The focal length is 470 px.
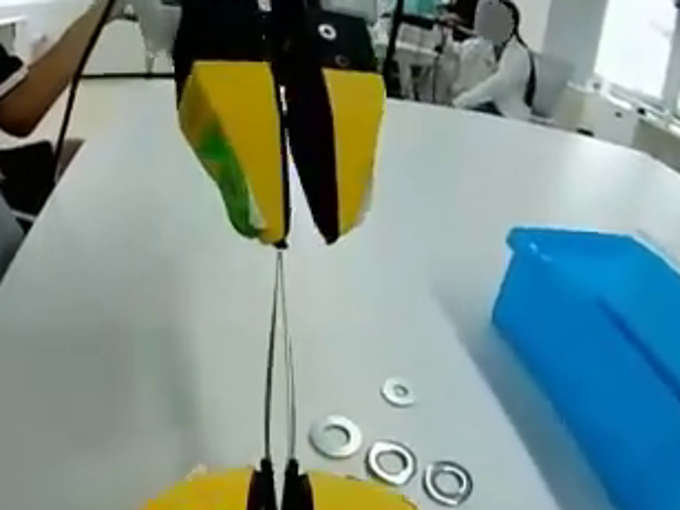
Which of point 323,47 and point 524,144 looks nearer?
point 323,47

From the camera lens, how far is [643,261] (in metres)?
0.26

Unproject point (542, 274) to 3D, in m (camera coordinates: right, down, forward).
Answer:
(0.098, 0.009, 0.213)

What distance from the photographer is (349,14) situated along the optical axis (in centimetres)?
12.7

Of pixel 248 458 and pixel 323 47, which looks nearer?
pixel 323 47

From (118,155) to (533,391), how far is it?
37.0 cm

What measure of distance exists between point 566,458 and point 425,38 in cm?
233.6

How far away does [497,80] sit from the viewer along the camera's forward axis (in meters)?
2.12

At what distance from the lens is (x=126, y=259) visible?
0.24 m

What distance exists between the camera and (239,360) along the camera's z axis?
0.19 metres

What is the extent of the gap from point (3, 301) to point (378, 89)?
20.1 centimetres

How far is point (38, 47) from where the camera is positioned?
3416mm

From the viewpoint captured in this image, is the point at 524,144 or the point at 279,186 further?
the point at 524,144

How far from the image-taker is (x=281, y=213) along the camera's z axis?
0.352 ft

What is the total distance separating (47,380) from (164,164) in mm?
249

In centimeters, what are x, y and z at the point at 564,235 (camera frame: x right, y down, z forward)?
(13.0, -1.2, 24.8)

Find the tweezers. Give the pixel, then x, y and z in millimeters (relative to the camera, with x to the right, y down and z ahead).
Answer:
(277, 352), at (-28, 43, 204)

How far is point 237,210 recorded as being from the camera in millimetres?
111
